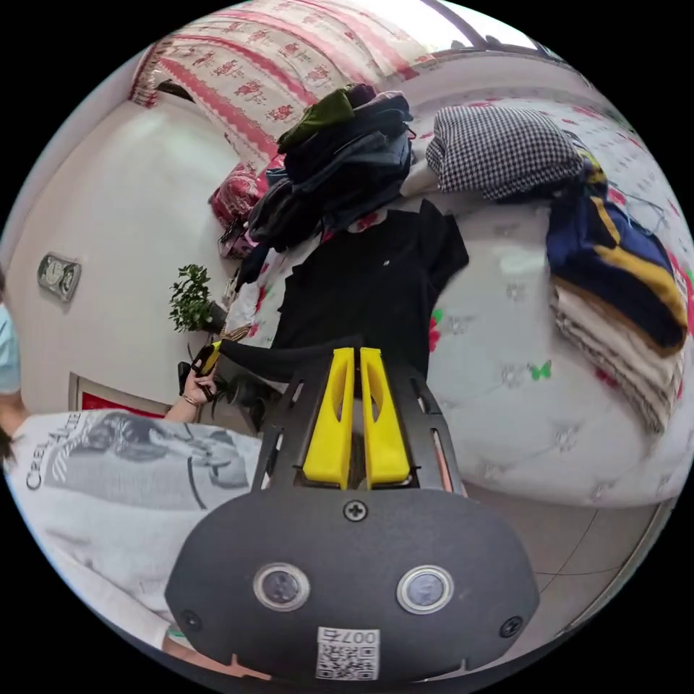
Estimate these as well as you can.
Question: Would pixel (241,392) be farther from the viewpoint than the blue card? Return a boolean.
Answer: This image doesn't seem to have a blue card in it.

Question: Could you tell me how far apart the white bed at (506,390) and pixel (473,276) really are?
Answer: About 18.8 cm apart.

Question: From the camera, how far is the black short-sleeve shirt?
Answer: It's roughly 40.2 cm from the lens.

